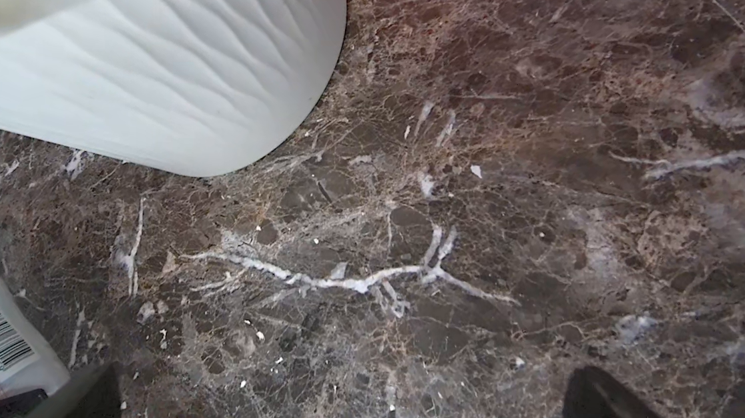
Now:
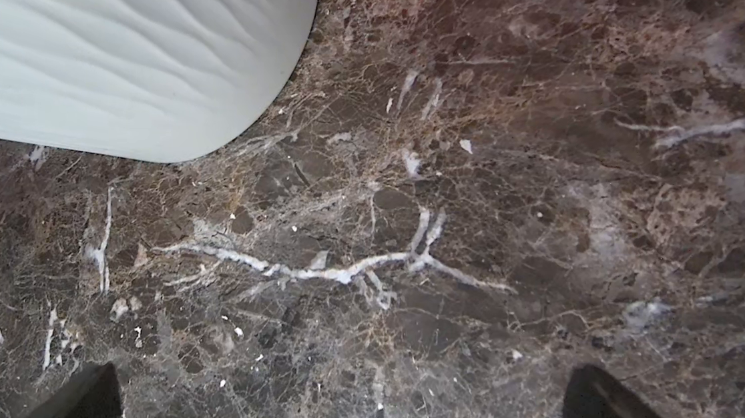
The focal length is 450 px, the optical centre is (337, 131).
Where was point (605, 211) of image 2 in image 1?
[601, 233]
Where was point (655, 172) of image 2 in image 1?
[644, 199]
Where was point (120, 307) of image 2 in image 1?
[147, 310]
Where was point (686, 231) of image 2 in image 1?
[672, 252]
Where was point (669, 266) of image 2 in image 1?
[657, 284]
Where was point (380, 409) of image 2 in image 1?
[392, 410]
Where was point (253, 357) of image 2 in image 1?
[273, 360]
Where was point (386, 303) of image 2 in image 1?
[400, 312]
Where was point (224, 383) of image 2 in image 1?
[244, 384]
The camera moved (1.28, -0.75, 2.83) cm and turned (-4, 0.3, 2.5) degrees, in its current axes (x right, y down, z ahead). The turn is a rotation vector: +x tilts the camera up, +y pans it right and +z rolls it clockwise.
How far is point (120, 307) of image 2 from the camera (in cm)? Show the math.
In image 1: (147, 310)
Lens distortion: small, but non-square pixels can throw off triangulation
Depth ≈ 31.0 cm
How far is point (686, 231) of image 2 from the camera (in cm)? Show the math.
In image 1: (672, 252)
Lens distortion: small, but non-square pixels can throw off triangulation
Depth ≈ 19.4 cm
